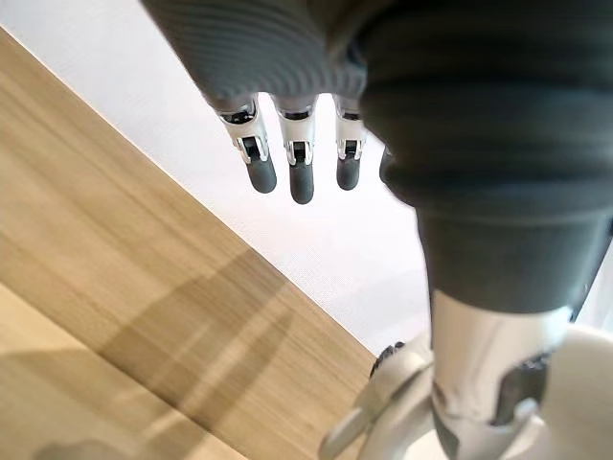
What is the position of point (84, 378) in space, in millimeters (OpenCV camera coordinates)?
(-65, 40, 80)

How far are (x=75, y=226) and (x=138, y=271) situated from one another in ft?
0.067

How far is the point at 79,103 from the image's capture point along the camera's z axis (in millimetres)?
83

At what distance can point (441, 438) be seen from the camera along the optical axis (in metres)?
0.060

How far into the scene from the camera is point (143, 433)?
0.277 ft

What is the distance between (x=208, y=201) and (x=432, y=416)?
4.92 inches

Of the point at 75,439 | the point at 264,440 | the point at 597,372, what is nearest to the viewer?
the point at 597,372

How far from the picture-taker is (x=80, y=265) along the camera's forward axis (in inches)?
3.23

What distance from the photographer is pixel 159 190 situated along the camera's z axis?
9.1cm

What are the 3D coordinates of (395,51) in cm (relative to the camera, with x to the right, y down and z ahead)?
(1.3, -3.0, 4.7)

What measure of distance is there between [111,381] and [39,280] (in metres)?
0.035

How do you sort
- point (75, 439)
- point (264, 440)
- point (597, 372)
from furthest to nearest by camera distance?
1. point (264, 440)
2. point (75, 439)
3. point (597, 372)

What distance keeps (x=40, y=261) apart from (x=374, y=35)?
9.8 centimetres

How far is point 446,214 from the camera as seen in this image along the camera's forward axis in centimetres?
4.9

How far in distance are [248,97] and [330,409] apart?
0.111 metres

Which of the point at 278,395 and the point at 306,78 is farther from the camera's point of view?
the point at 278,395

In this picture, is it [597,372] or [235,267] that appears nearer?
[597,372]

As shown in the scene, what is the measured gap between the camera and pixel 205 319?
0.095m

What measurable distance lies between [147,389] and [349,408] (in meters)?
0.072

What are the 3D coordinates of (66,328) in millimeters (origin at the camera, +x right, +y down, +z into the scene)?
(-70, 26, 80)

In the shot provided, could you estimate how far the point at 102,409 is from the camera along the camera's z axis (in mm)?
80

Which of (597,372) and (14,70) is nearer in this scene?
(597,372)

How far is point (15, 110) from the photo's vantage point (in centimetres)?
7.8
